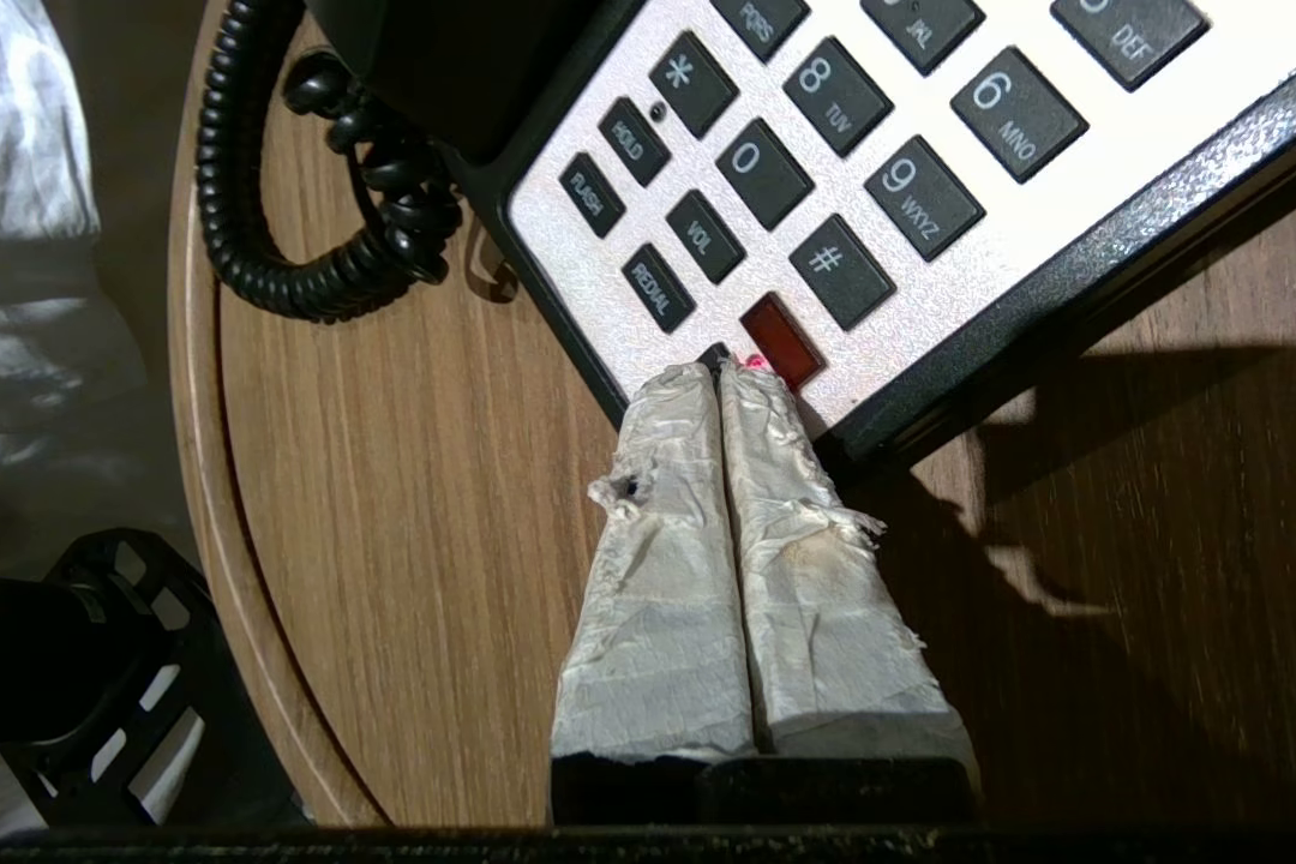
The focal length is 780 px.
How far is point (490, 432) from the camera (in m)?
0.200
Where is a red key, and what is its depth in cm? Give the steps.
Position in the image: (783, 340)
Edges: (754, 303), (808, 379)
Size in the image = √((808 - 754)² + (379 - 303)²) = 93 px
Actual size ≈ 1.5 cm
Depth = focal length · actual size / size in the image = 780 · 1.5 / 93 = 12.6 cm
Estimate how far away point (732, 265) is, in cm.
12.6
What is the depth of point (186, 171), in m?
0.246
